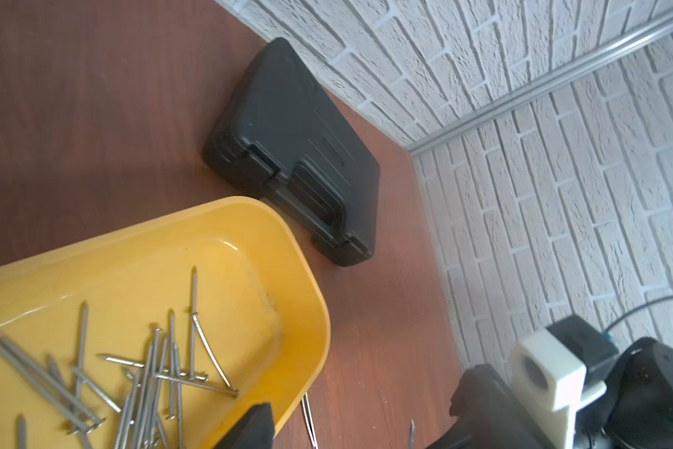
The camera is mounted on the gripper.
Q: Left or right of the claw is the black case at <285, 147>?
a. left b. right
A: a.
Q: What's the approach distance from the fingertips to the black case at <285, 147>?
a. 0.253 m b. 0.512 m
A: a.
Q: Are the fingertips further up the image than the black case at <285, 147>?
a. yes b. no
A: b.
